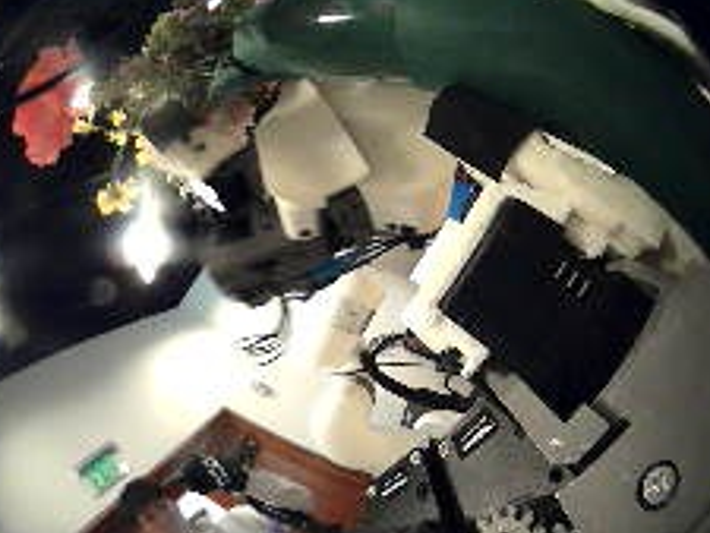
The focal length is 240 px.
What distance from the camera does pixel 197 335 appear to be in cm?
199.3

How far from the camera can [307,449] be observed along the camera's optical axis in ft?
4.105

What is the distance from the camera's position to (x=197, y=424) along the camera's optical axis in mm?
1185

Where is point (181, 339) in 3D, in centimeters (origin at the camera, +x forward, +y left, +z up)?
(189.9, 168.7, -65.0)

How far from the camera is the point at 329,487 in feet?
3.481

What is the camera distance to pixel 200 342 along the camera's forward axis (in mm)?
1929

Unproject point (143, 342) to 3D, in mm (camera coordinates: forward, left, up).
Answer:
(1716, 2049, -653)

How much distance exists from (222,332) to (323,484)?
167.4 centimetres

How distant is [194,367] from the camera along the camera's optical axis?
1642mm

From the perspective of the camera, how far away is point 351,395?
0.358 m

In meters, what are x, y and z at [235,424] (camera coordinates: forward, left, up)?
(1.318, 0.850, -1.081)

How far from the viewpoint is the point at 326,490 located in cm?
104.6

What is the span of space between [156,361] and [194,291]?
110.4cm

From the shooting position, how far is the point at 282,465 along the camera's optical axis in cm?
114.7
